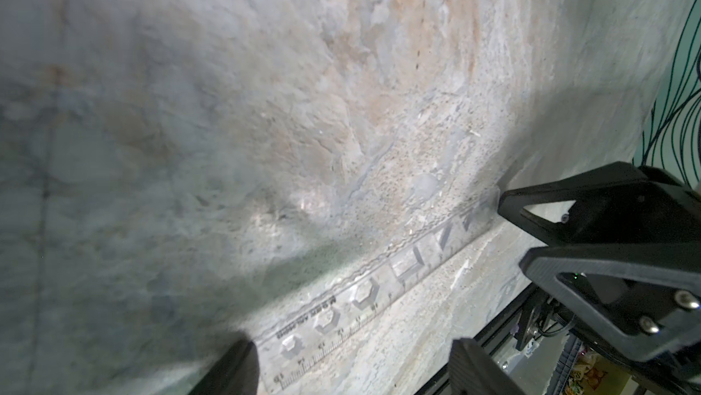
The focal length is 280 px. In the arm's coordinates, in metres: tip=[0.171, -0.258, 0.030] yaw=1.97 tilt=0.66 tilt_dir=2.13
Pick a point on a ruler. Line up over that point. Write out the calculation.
Ruler: at (303, 339)
Spot straight below the gripper: (317, 309)
Error right in the image: about -0.007 m
Error up in the image: about -0.010 m
Image right, in the arm's axes = (cos(yaw), sin(yaw)) = (cos(1.97), sin(1.97)) = (-0.389, 0.921)
Image up, in the arm's axes = (-sin(yaw), cos(yaw)) = (-0.921, -0.389)
Move = error right * image right + error up * image up = -0.007 * (-0.389, 0.921) + (-0.010) * (-0.921, -0.389) = (0.012, -0.003) m
Target = tip + move = (0.171, -0.258) + (0.012, -0.003) = (0.183, -0.261) m
Distance to move = sqrt(0.012^2 + (-0.003)^2) = 0.012 m
Already lined up (within 0.02 m)? 0.012 < 0.02, so yes
